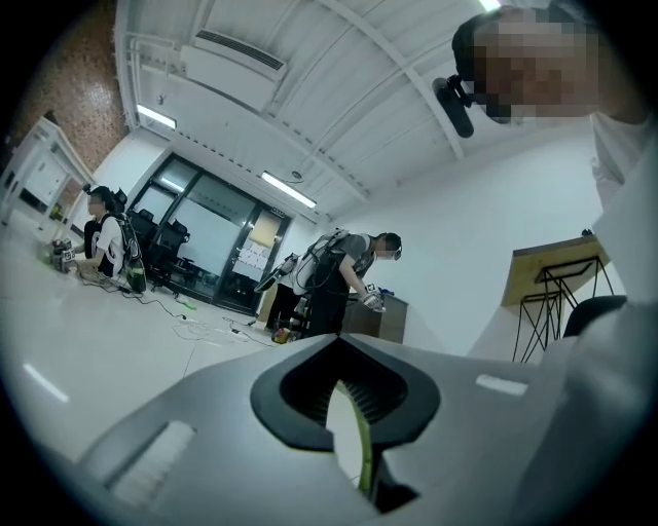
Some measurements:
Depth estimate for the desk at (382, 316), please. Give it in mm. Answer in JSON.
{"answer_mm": 1258}
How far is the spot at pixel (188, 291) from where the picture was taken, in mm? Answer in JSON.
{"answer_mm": 2212}
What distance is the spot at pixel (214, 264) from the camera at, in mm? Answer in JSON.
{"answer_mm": 2649}
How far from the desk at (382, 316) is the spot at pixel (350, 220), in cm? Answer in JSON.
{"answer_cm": 228.7}
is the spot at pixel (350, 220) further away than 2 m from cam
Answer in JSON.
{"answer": true}
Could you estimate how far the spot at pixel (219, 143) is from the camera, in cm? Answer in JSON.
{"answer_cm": 227.6}
